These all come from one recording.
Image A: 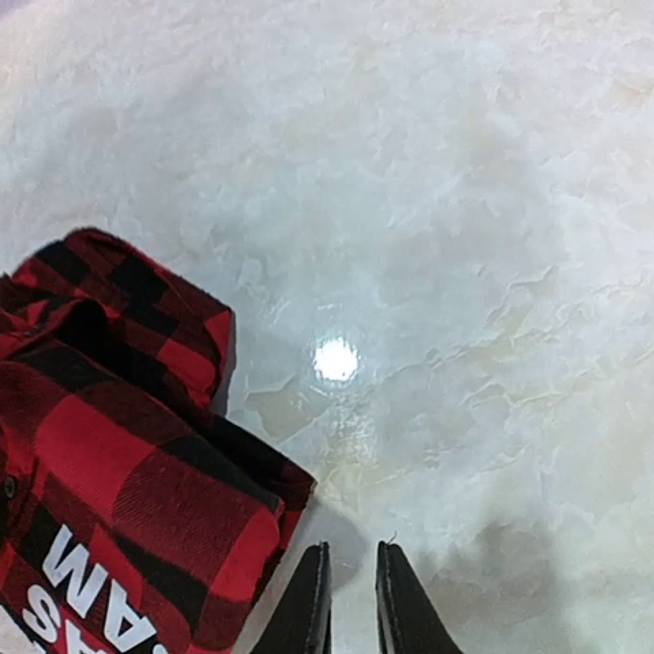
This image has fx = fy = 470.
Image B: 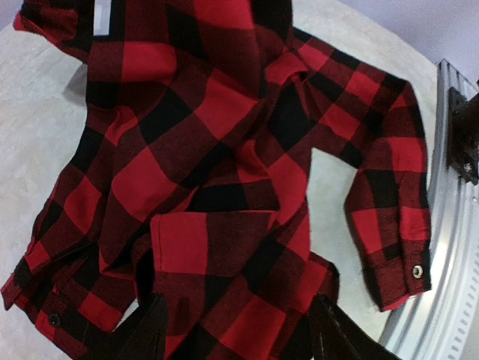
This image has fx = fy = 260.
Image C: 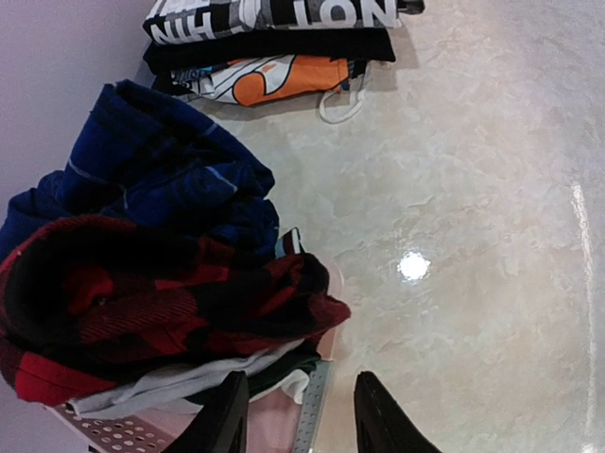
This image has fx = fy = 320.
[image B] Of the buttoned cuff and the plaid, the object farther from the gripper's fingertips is the buttoned cuff.
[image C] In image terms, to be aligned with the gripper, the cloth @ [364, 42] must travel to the left.
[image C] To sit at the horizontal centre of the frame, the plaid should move right.
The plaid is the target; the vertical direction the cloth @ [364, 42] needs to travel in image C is down.
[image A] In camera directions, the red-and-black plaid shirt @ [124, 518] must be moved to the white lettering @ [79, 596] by 6.2 cm to the left, 7.3 cm down and 5.1 cm forward.
